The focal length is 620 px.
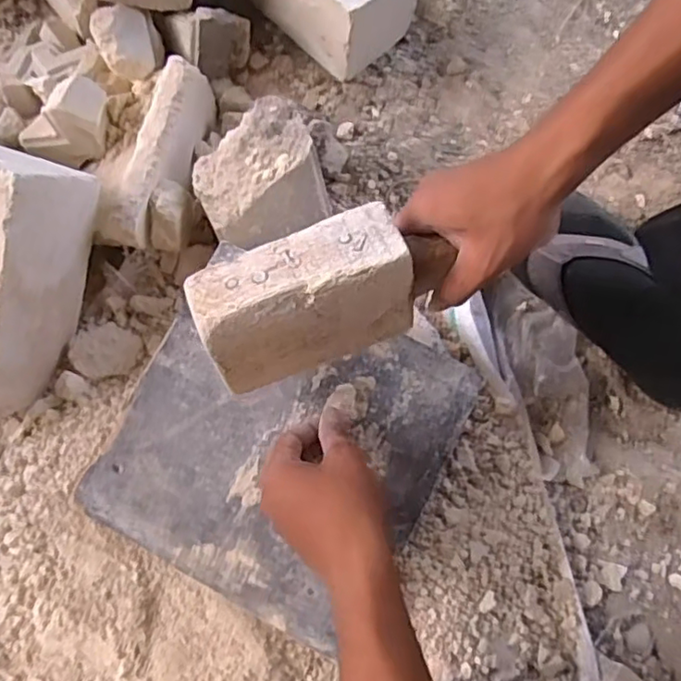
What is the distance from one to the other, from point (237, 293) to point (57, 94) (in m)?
0.33

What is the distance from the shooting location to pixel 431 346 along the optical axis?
1.736 ft

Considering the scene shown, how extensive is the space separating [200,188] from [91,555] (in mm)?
315

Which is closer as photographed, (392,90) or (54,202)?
(54,202)

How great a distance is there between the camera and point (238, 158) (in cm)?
53.3

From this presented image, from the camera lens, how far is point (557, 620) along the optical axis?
0.52m

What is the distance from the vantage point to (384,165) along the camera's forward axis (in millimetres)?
622

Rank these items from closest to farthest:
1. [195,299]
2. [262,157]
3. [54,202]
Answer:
1. [195,299]
2. [54,202]
3. [262,157]

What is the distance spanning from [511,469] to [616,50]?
0.33m

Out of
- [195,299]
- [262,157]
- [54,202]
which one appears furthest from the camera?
[262,157]

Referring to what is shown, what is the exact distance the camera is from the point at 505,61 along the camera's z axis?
0.65 metres

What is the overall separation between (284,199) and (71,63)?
263 millimetres

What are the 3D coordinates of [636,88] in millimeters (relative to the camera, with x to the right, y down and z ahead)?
(159, -136, 336)

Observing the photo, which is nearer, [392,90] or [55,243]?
[55,243]

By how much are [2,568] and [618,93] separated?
55.5 centimetres

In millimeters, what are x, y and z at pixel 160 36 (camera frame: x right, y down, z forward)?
(-176, -298, 610)

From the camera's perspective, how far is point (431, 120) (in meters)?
0.64

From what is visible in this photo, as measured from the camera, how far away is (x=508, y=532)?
521 millimetres

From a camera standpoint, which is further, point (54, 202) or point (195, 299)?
point (54, 202)

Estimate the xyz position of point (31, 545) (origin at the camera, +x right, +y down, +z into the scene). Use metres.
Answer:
(-0.246, 0.163, 0.496)

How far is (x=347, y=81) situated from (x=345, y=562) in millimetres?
490

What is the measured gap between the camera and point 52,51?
607 millimetres

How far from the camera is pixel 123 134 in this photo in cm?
58.3
